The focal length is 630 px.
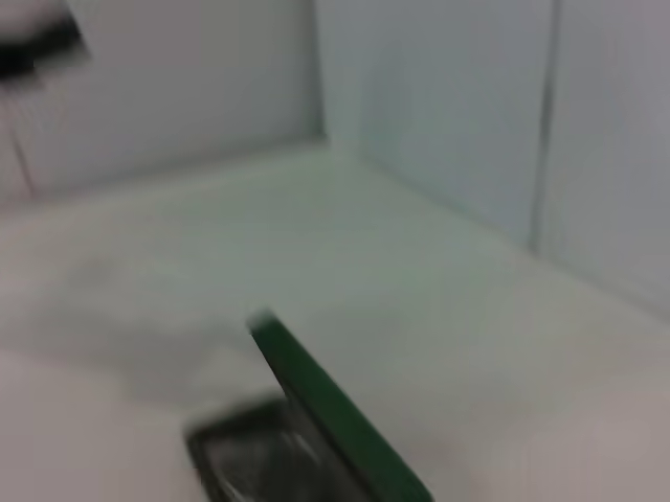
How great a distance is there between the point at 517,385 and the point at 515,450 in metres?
0.06

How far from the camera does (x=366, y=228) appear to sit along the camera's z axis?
0.66m

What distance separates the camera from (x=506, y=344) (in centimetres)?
48.2

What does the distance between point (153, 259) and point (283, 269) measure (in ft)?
0.43

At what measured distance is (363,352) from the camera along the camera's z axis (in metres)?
0.48

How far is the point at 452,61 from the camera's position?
0.62 meters

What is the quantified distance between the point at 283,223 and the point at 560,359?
1.074 feet

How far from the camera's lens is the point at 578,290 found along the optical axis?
0.55 metres

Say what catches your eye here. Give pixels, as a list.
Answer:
- case [335, 418]

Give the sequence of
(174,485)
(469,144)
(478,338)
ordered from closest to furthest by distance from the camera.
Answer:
1. (174,485)
2. (478,338)
3. (469,144)

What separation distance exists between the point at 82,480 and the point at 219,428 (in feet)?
0.28

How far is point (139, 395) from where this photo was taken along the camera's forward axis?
17.48 inches

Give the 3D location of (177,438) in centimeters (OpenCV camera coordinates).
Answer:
(-10.5, 11.9, 40.6)

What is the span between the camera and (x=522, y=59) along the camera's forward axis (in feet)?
1.79

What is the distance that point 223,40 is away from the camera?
0.78 m

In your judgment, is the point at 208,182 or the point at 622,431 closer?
the point at 622,431

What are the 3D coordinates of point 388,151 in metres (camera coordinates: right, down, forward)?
(0.057, -0.124, 0.772)

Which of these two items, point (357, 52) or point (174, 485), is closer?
point (174, 485)
